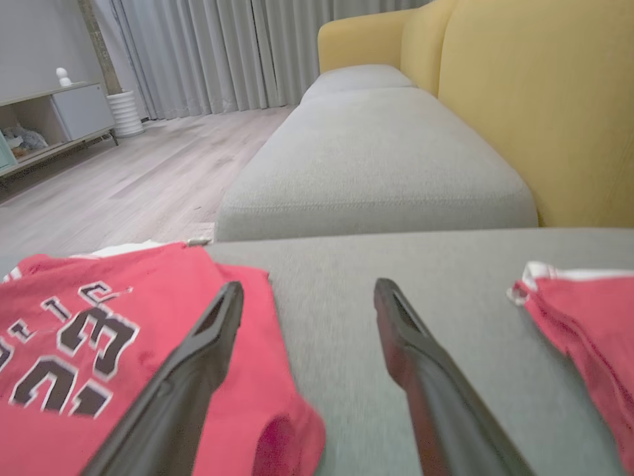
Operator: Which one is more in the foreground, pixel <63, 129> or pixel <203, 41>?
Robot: pixel <63, 129>
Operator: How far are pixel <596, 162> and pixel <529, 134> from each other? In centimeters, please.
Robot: 18.4
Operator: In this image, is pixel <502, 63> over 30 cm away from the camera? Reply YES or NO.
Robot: YES
